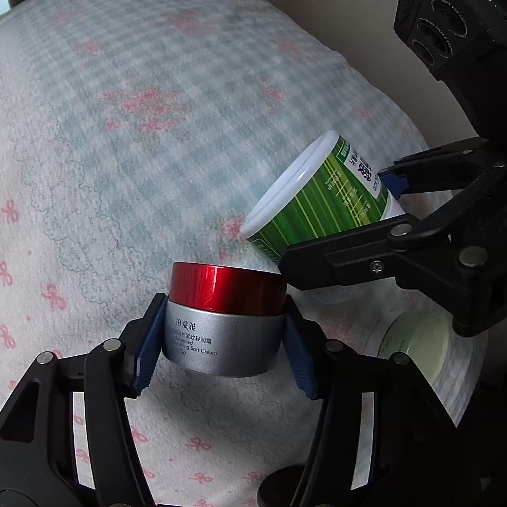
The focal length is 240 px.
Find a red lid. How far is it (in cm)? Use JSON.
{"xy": [222, 289], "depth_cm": 8.3}
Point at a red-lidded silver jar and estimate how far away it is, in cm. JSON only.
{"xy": [224, 319], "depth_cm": 8.0}
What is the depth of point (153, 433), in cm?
10.2
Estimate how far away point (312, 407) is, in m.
0.126
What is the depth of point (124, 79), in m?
0.132
